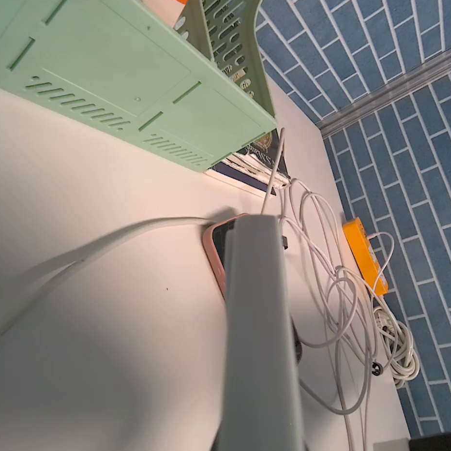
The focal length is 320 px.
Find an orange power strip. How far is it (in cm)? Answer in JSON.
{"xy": [356, 239], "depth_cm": 65.0}
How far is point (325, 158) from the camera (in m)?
0.725
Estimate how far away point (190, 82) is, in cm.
19.7
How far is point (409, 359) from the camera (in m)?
0.639
